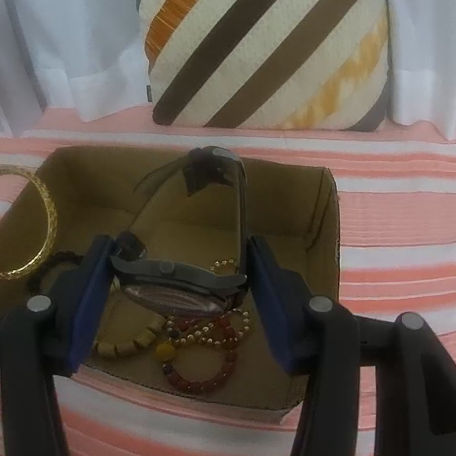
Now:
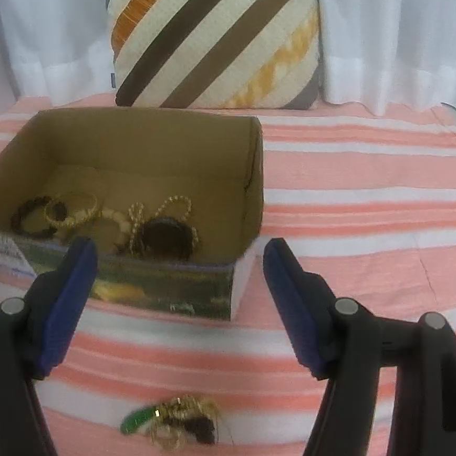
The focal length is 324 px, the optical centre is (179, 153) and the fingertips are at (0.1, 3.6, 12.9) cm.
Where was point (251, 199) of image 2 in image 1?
[317, 265]
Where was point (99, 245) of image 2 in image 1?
[128, 329]
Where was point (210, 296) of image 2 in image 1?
[257, 400]
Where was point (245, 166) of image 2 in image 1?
[309, 222]
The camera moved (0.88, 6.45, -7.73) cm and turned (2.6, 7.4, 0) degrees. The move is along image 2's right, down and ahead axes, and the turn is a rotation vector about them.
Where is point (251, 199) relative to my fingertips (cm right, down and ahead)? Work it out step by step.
Match in image 1: (317, 265)
Lens distortion: too large to triangulate
Depth by eye ≈ 31.2 cm
Right of the camera ≈ 7.1 cm
Down from the camera ≈ 4.5 cm
From the fingertips = (right, down, depth) - fingertips = (7.1, 4.5, 31.2) - (0.1, 3.6, 12.9) = (7.0, 0.9, 18.3) cm
Would closing now pinch that exact spot? no
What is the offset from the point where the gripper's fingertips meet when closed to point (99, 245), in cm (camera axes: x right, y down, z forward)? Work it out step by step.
Match in image 1: (128, 329)
Lens distortion: too large to triangulate
Depth by eye ≈ 32.1 cm
Right of the camera ≈ -8.3 cm
Down from the camera ≈ 9.6 cm
From the fingertips = (right, down, depth) - fingertips = (-8.3, 9.6, 32.1) - (0.1, 3.6, 12.9) = (-8.4, 6.0, 19.2) cm
Would closing now pinch that exact spot? no
